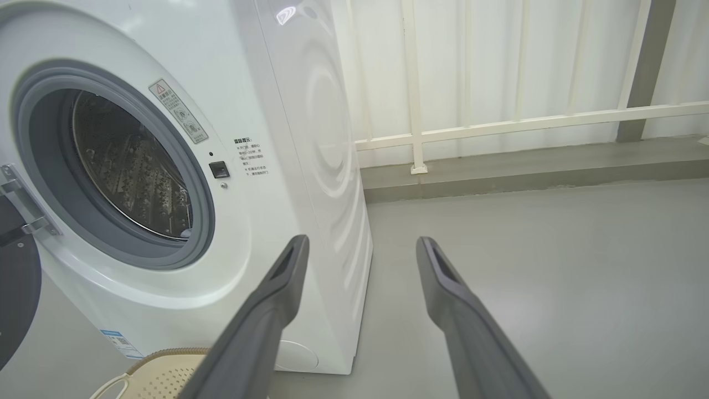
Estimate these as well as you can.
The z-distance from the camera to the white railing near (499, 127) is 98.2 cm.
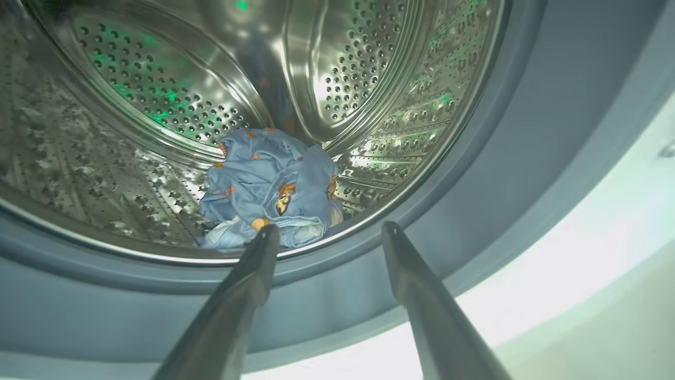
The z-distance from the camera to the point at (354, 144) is 43.5 cm.
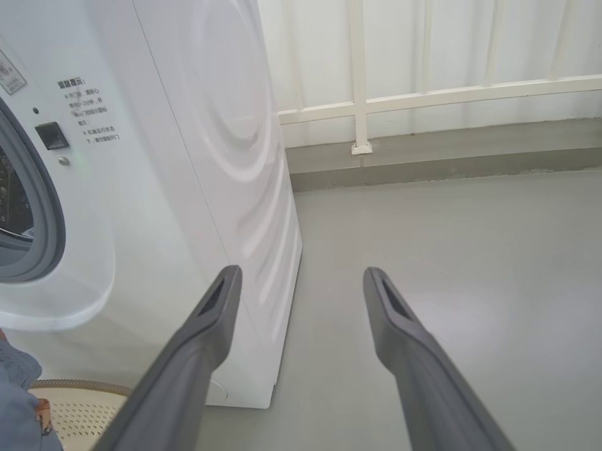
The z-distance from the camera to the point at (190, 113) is 27.4 cm.
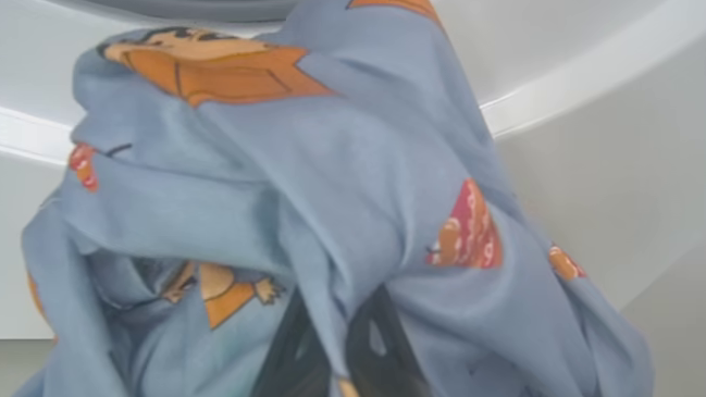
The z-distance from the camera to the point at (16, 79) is 21.7 cm.
